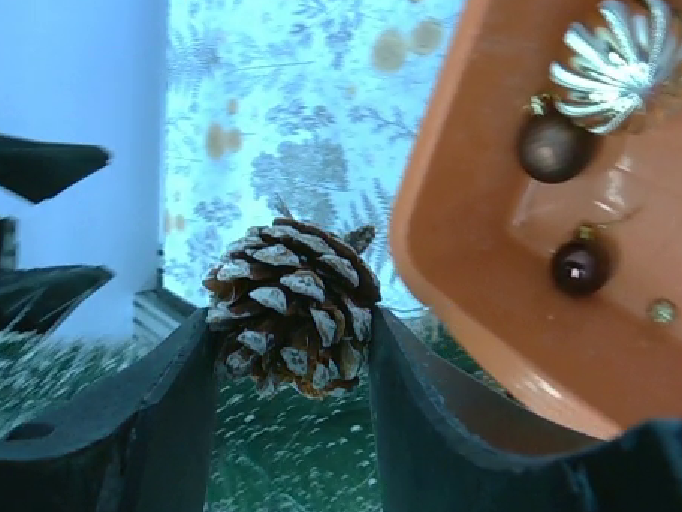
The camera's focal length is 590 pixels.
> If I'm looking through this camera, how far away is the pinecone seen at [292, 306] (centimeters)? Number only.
13.2
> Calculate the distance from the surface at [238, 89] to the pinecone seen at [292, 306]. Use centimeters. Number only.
57.9
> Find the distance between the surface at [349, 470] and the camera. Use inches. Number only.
12.1
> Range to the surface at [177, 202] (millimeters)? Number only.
791
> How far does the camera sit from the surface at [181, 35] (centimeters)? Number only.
73.1
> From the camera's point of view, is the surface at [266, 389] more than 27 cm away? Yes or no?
no
